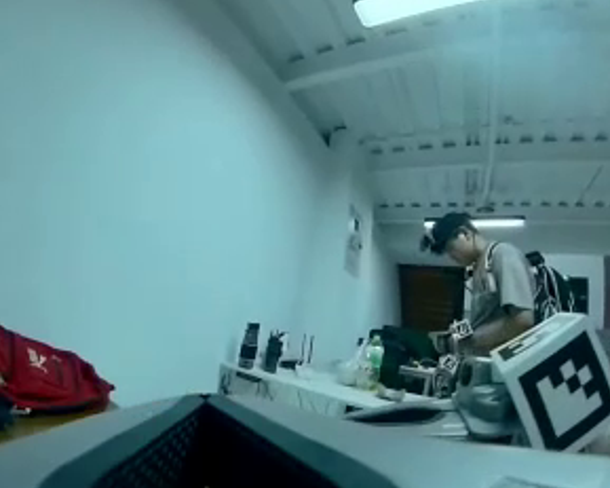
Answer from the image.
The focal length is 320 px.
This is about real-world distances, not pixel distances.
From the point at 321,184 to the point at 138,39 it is 2.05 m.
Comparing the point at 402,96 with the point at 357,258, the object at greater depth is the point at 357,258.
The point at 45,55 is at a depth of 0.73 m.
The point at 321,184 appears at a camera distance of 2.95 m.
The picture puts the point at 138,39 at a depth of 1.09 m.
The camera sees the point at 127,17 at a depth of 1.03 m.
